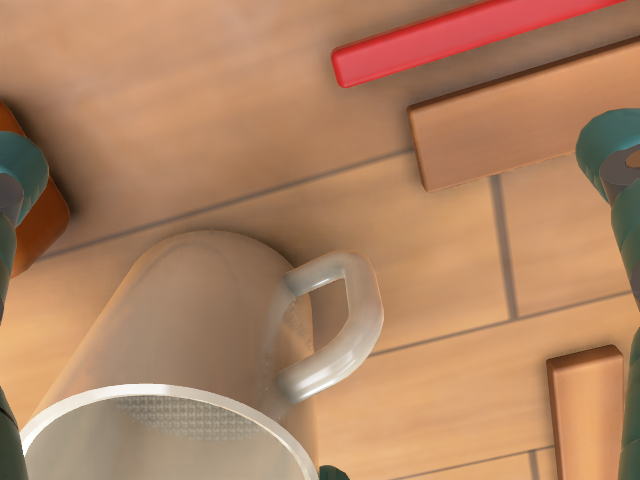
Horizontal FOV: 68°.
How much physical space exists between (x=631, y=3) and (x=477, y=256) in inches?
4.34

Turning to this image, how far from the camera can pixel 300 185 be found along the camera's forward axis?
0.655 feet

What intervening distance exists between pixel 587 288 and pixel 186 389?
0.193m

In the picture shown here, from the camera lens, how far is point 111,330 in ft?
0.488

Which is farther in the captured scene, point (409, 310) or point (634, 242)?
point (409, 310)

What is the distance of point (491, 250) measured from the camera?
21.6 cm

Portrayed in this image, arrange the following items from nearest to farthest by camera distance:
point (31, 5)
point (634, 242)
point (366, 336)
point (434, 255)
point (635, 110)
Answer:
point (634, 242), point (635, 110), point (366, 336), point (31, 5), point (434, 255)

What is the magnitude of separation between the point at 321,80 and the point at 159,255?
9.3 cm

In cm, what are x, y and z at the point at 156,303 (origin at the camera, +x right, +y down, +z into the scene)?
(-5.3, 2.1, 15.6)

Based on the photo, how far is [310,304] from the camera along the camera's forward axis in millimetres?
218

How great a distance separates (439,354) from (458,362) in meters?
0.012

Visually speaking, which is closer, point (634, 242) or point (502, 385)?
point (634, 242)

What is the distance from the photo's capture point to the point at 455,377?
0.827 feet

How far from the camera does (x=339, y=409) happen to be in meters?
0.261

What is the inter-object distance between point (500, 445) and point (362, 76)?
0.229 meters

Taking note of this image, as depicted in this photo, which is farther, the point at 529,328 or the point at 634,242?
the point at 529,328

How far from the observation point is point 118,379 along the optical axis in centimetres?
12.5

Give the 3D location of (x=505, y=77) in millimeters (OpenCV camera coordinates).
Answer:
(69, -60, 177)

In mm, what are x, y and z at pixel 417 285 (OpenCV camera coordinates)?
(46, 21, 224)

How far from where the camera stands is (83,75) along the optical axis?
17.7cm

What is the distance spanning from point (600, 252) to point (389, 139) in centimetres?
11.3

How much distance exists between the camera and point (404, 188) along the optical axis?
0.660 ft

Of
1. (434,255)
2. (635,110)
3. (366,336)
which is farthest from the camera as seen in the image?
(434,255)
